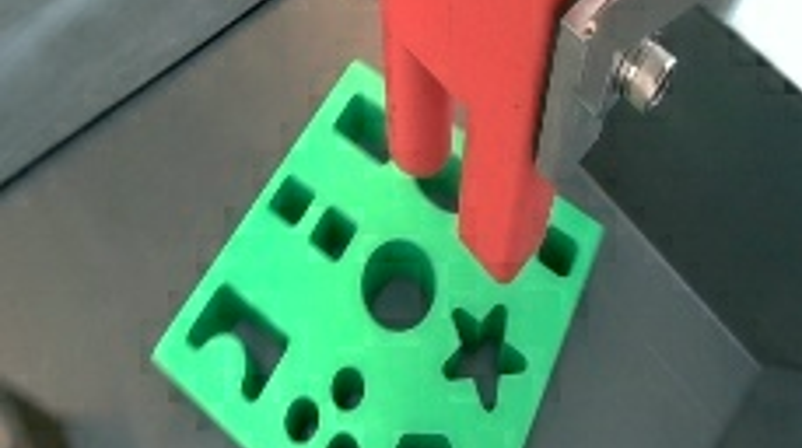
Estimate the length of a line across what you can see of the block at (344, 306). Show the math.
True size ≈ 22.6 cm
Edges: (236, 232), (526, 429)
Size in pixels = √((526 − 236)² + (429 − 232)²) = 351 px
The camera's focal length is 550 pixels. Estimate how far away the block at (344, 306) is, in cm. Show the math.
Distance from the camera = focal length × true size / size in pixels = 550 × 22.6 / 351 = 35.4 cm
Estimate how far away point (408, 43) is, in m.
0.157
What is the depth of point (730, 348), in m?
0.423
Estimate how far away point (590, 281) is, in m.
0.443
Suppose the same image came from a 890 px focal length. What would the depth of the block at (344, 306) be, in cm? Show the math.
Distance from the camera = focal length × true size / size in pixels = 890 × 22.6 / 351 = 57.3 cm
